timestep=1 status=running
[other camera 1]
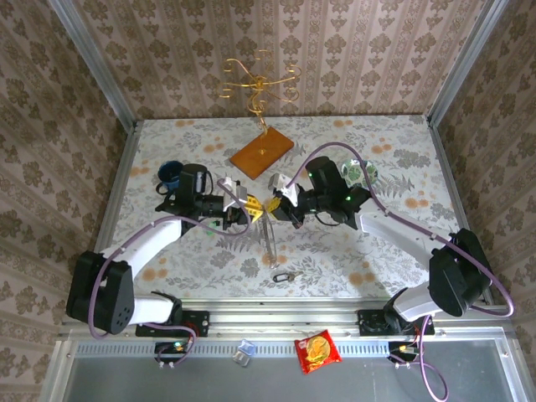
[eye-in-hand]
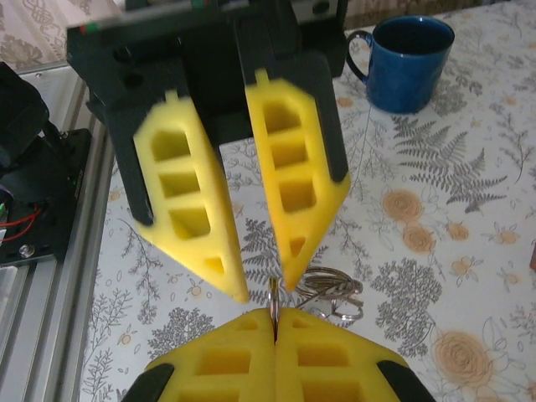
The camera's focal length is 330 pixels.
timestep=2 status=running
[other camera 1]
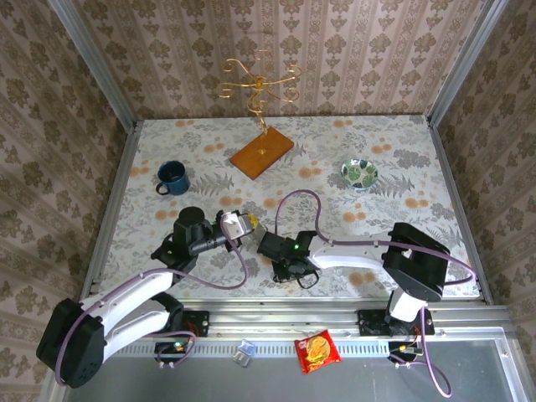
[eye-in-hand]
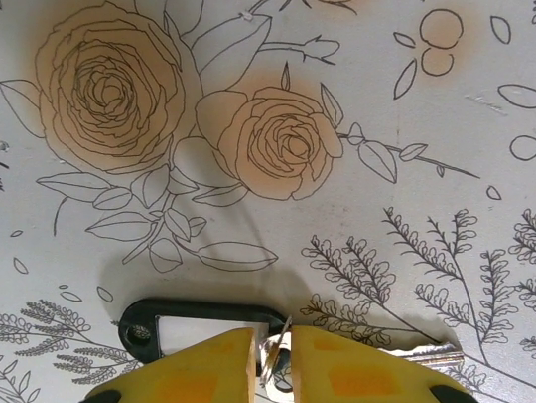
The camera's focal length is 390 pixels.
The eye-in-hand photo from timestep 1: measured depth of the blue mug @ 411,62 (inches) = 13.8
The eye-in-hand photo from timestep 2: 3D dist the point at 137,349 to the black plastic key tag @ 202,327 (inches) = 0.8
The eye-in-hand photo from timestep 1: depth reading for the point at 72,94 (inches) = 20.5
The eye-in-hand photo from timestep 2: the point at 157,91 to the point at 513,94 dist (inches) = 3.1
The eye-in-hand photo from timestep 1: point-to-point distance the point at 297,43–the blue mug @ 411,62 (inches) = 12.2
